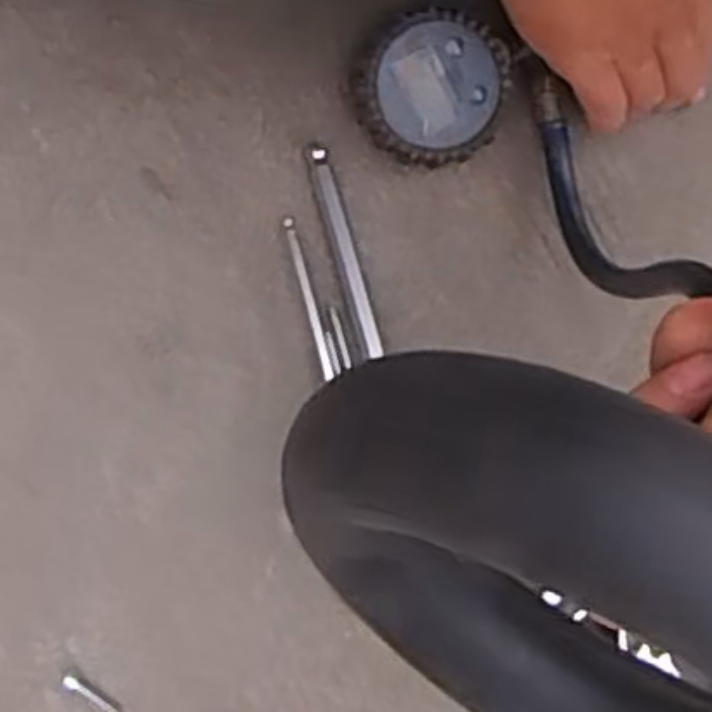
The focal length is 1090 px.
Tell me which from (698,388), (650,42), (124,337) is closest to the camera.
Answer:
(698,388)

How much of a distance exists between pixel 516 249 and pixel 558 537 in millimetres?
324

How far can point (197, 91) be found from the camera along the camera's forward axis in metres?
0.52

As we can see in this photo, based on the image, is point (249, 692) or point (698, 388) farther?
point (249, 692)

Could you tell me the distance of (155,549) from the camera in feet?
1.60

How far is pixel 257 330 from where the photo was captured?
500mm

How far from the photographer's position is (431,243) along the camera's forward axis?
0.51 meters

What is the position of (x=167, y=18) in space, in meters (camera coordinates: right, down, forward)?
(-0.094, -0.168, 0.522)

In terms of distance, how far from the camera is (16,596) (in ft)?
1.59

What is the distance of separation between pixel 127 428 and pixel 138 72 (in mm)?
173

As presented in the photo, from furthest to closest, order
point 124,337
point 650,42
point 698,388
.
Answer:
point 124,337, point 650,42, point 698,388

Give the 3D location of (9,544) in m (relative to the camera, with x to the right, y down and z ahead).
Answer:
(-0.154, 0.082, 0.488)

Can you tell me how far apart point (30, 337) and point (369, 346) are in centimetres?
15.7

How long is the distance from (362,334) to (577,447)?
0.988 ft

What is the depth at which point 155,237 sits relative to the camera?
508mm

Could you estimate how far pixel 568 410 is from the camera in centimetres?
20.3

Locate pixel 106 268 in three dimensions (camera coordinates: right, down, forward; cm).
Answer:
(-11.7, -4.2, 50.6)

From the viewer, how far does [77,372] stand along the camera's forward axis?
0.50 meters

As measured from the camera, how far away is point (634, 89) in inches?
18.29

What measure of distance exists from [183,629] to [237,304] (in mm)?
143

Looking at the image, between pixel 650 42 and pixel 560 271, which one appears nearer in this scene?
pixel 650 42
